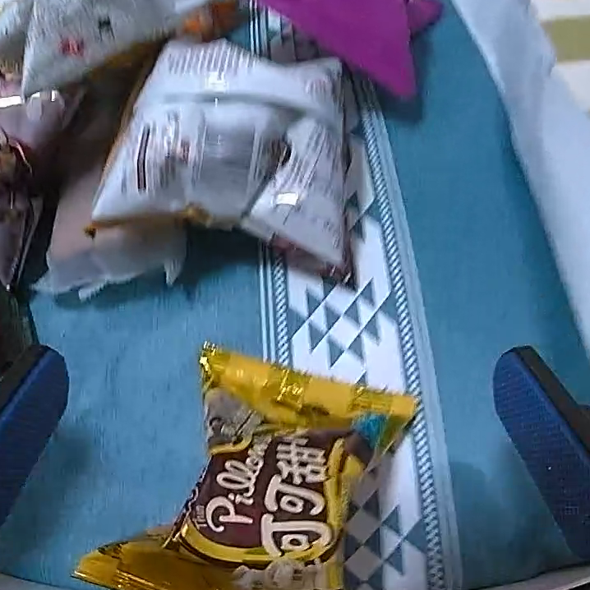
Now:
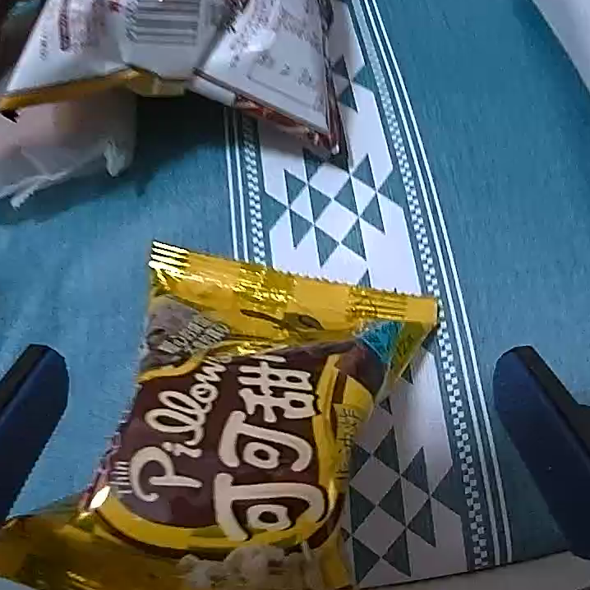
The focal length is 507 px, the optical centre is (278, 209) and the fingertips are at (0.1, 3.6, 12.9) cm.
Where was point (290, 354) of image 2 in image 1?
[310, 437]
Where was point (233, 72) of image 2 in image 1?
[272, 217]
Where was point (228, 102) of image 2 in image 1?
[266, 239]
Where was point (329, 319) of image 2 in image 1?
[335, 409]
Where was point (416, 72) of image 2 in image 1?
[415, 208]
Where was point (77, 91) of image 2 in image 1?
[147, 221]
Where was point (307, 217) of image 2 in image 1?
[322, 328]
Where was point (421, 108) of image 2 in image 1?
[417, 240]
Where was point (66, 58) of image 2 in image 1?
[142, 197]
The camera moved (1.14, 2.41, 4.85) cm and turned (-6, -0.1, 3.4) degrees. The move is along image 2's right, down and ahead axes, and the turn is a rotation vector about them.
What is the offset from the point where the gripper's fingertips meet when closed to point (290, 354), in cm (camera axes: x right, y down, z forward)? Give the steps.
Same point in image 1: (310, 437)
Lens distortion: too large to triangulate
Estimated depth ≈ 10.9 cm
Right of the camera = (x − centre x) × depth / focal length = (290 − 278) × 10.9 / 507 = 0.3 cm
Down from the camera = (y − centre y) × depth / focal length = (354 − 209) × 10.9 / 507 = 3.1 cm
From the fingertips = (right, down, depth) − fingertips = (0.3, 3.1, 10.9) − (0.1, 3.6, 12.9) = (0.2, -0.5, -2.0) cm
Would closing now pinch that exact spot? yes
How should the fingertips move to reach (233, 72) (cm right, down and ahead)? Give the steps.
Same point in image 1: (272, 217)
Lens distortion: small
With the camera's turn undone = (272, 217) rotated by (6, 0.1, -3.4) degrees = (272, 164)
Disparity in y = 164 − 72 = 92 px
Pixels from centre = 164 − 209 = -45 px
Depth = (focal length × move down − pixels from centre × move ahead) / disparity = (507 × 2.41 − (-45) × 4.85) / 92 = (1221.87 − (-218.25)) / 92 = 1440.12 / 92 = 15.7 cm
Right of the camera ≈ -1.4 cm
Down from the camera ≈ -4.4 cm
From the fingertips = (right, down, depth) − fingertips = (-1.4, -4.4, 15.7) − (0.1, 3.6, 12.9) = (-1.5, -8.0, 2.8) cm
Would closing now pinch that exact spot? no
